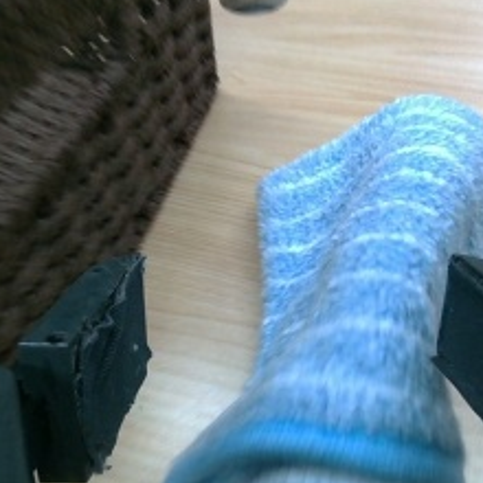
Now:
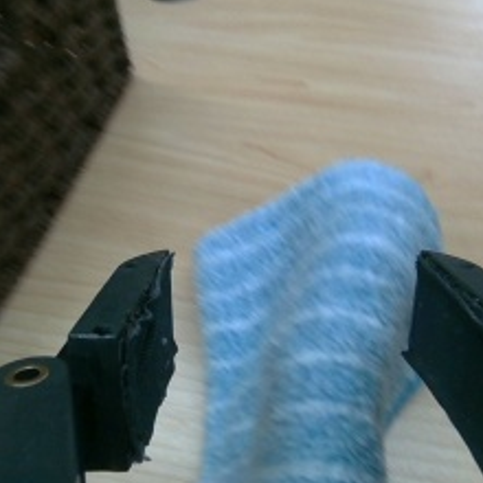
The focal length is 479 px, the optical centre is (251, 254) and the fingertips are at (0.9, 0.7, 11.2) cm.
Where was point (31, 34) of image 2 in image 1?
[136, 45]
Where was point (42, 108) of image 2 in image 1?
[139, 124]
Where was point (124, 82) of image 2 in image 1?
[211, 97]
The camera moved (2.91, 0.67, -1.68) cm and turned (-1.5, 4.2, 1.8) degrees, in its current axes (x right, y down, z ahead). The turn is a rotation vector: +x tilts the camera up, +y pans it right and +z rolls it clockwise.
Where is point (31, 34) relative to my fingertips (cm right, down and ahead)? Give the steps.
Match in image 1: (136, 45)
Lens distortion: small
With the camera's turn undone = (136, 45) rotated by (1.5, -4.2, -1.8) degrees = (90, 30)
Parallax in x = 90 − 31 = 59 px
Pixels from centre = 90 − 251 = -161 px
Depth = (focal length × move right − pixels from centre × move ahead) ÷ parallax = (479 × 2.91 − (-161) × (-1.68)) ÷ 59 = (1393.89 − 270.48) ÷ 59 = 1123.41 ÷ 59 = 19.0 cm
Right of the camera = (x − centre x) × depth ÷ focal length = (31 − 251) × 19.0 ÷ 479 = -8.7 cm
Down from the camera = (y − centre y) × depth ÷ focal length = (34 − 254) × 19.0 ÷ 479 = -8.7 cm
Offset = (right, down, depth) − fingertips = (-8.7, -8.7, 19.0) − (0.9, 0.7, 11.2) = (-9.6, -9.4, 7.8) cm
Is that point where the fingertips would close? no
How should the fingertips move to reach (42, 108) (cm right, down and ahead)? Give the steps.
Match in image 1: (139, 124)
Lens distortion: small
With the camera's turn undone = (139, 124) rotated by (1.5, -4.2, -1.8) degrees = (96, 112)
Parallax in x = 96 − 42 = 54 px
Pixels from centre = 96 − 251 = -155 px
Depth = (focal length × move right − pixels from centre × move ahead) ÷ parallax = (479 × 2.91 − (-155) × (-1.68)) ÷ 54 = (1393.89 − 260.4) ÷ 54 = 1133.49 ÷ 54 = 21.0 cm
Right of the camera = (x − centre x) × depth ÷ focal length = (42 − 251) × 21.0 ÷ 479 = -9.2 cm
Down from the camera = (y − centre y) × depth ÷ focal length = (108 − 254) × 21.0 ÷ 479 = -6.4 cm
Offset = (right, down, depth) − fingertips = (-9.2, -6.4, 21.0) − (0.9, 0.7, 11.2) = (-10.1, -7.1, 9.8) cm
Is that point where the fingertips would close? no
